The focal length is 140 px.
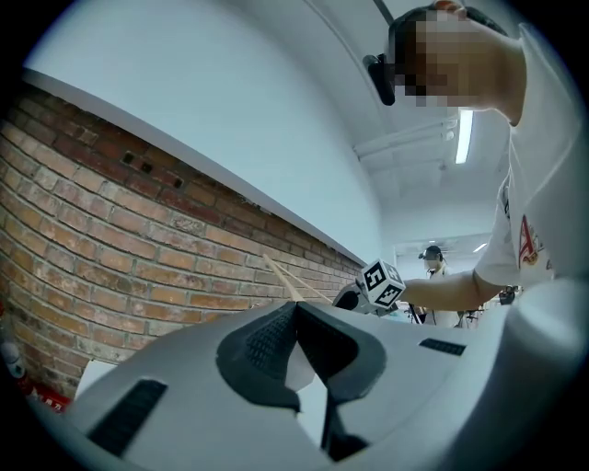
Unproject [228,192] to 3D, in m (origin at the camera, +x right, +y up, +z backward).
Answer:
(-0.254, 0.167, -0.506)

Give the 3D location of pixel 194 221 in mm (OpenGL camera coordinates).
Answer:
(-331, 47, -408)

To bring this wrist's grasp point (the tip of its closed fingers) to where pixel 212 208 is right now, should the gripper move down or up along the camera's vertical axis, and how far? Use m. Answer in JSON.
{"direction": "up", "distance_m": 0.150}

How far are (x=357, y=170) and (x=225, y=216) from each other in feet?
5.28

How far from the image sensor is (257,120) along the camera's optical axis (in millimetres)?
454

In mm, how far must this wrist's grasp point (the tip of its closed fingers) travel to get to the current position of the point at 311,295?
808

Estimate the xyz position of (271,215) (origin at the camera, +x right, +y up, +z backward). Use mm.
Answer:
(-108, 93, -657)

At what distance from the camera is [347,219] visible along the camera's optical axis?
3.403 ft

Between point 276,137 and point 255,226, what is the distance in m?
0.40

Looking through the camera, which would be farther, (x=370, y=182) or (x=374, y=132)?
(x=370, y=182)

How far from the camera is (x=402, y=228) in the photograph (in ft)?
7.72

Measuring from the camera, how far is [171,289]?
33.0 cm

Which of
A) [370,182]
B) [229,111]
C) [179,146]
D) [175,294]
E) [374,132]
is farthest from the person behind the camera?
[370,182]

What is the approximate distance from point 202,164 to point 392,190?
3.16 m

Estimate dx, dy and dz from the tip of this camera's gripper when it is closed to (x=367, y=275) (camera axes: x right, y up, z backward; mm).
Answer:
(162, -40, -182)

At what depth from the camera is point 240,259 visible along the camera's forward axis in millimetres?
525

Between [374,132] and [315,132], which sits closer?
[315,132]

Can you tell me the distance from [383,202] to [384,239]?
85.2 centimetres

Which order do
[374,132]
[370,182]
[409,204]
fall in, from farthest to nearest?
[409,204]
[370,182]
[374,132]

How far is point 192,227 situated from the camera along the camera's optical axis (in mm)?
403

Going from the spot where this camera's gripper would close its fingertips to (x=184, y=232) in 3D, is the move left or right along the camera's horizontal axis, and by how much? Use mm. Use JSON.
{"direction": "left", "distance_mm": 359}

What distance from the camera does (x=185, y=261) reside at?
0.38 meters

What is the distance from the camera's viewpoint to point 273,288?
0.63 meters

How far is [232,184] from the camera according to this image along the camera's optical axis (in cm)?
43.9

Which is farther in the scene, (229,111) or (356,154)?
(356,154)

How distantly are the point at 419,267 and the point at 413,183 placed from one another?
12.295ft

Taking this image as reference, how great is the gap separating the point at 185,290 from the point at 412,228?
3.27 m
